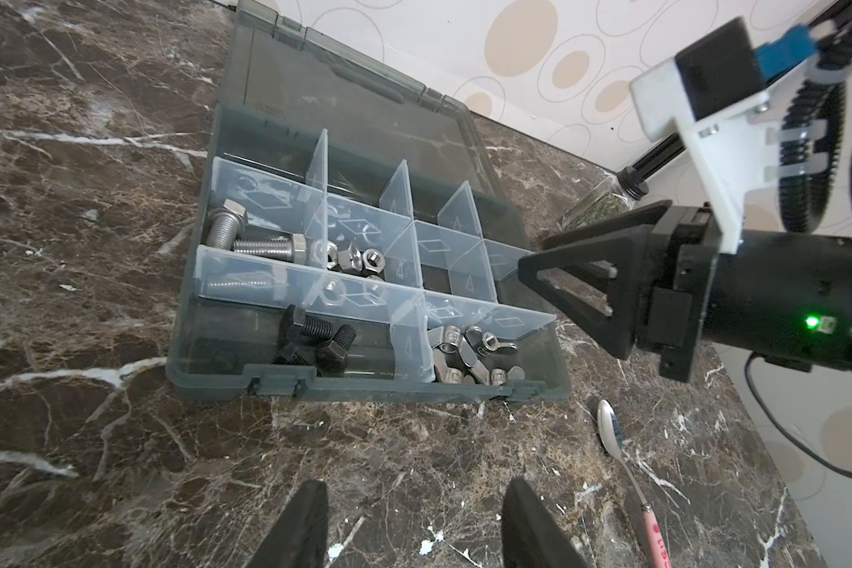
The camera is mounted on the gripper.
What's the left/right, up/down, in/out move that gets the jaws onto the pink-handled spoon at (659, 557)? No need to be exact. Tell me briefly. Head 0.22m right, 0.26m down and 0.14m forward.
Camera view: the grey organizer box at (346, 386) left or right of the gripper? Tell me briefly. Left.
Tell me the distance from the camera to the grey organizer box at (346, 386). No need to be exact. Tell me briefly. The camera is 0.22m from the grey organizer box at (346, 386).
